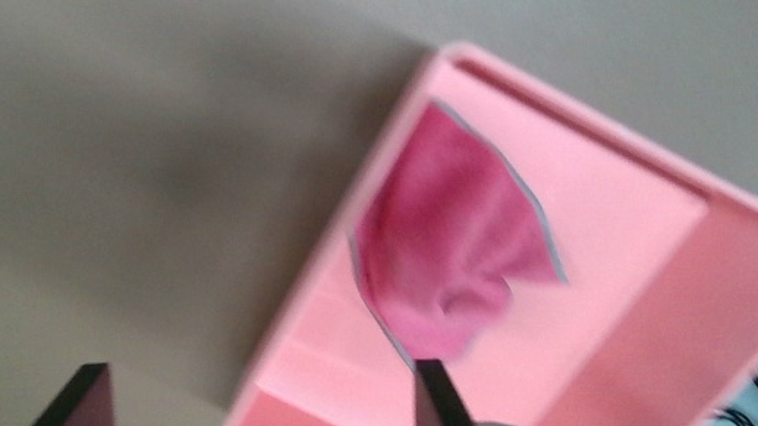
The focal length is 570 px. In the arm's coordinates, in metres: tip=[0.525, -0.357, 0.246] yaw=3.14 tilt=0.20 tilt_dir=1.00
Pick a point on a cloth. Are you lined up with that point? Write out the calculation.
Cloth: at (452, 253)
Spot straight below the gripper: (320, 156)
Error right in the picture ≈ 0.090 m
Error up in the picture ≈ -0.059 m
Picture right, in the arm's axes = (cos(yaw), sin(yaw)) = (cos(3.14), sin(3.14)) = (-1.000, 0.002)
Picture up, in the arm's axes = (-sin(yaw), cos(yaw)) = (-0.002, -1.000)
Move = error right · picture right + error up · picture up = 0.090 · (-1.000, 0.002) + (-0.059) · (-0.002, -1.000) = (-0.090, 0.059) m
Goal = tip + move = (0.525, -0.357) + (-0.090, 0.059) = (0.435, -0.298) m
Length of the move = √((-0.090)² + 0.059²) = 0.108 m
Lined up (within 0.02 m)? 0.108 ≥ 0.02, so no
